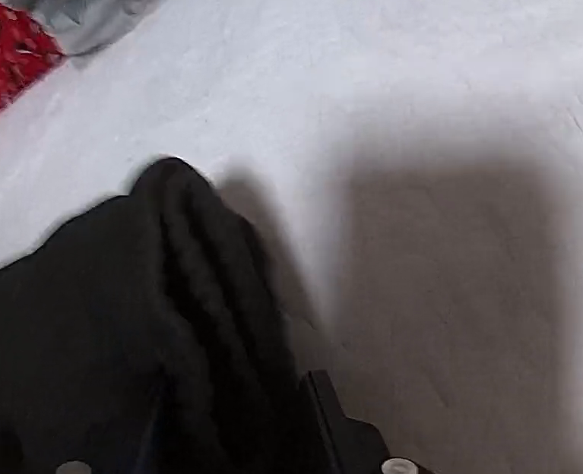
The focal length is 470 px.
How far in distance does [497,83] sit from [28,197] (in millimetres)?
343

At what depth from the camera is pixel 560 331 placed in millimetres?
110

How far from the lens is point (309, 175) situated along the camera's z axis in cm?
17.5

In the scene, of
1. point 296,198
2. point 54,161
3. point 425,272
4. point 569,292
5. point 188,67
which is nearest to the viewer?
point 569,292

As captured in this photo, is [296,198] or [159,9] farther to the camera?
[159,9]

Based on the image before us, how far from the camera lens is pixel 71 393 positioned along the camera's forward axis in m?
0.15

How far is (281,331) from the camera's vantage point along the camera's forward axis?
14.5 cm

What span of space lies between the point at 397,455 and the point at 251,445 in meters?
0.04

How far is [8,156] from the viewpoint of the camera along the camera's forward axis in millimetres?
433

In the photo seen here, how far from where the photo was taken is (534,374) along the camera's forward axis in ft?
0.36

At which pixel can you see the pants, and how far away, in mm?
[144, 348], 131 mm

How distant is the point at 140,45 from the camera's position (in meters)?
0.32

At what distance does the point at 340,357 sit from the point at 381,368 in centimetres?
1.5

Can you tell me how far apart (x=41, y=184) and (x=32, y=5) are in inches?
8.51

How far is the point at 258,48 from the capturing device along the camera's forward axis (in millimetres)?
224

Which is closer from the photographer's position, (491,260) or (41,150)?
(491,260)

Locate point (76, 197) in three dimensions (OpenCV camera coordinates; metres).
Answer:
(-0.136, -0.027, 0.278)

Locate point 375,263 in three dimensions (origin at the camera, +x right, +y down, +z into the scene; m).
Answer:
(0.027, 0.008, 0.149)
